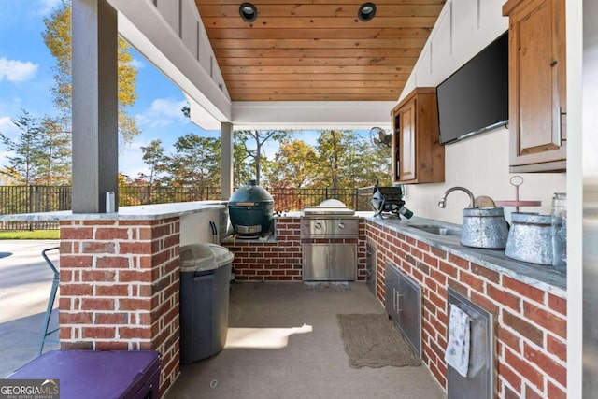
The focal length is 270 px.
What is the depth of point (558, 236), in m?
1.156
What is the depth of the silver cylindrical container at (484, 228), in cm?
156.0
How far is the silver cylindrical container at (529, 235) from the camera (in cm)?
122.7
